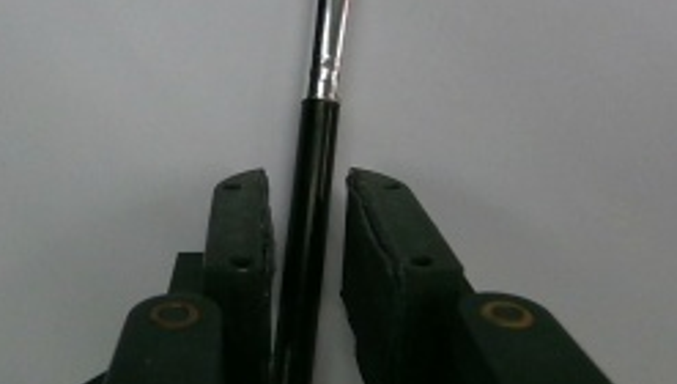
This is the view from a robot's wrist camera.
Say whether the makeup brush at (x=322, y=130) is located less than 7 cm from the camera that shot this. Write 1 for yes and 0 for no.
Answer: 0
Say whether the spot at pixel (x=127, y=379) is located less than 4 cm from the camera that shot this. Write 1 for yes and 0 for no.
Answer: 0
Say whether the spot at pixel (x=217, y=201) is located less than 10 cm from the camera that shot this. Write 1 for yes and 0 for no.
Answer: 1
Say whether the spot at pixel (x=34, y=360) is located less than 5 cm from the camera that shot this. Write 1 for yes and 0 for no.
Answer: 0
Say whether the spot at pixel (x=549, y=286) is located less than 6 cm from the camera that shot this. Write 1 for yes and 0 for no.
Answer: 0
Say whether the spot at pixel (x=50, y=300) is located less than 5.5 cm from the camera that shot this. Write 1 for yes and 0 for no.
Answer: 0
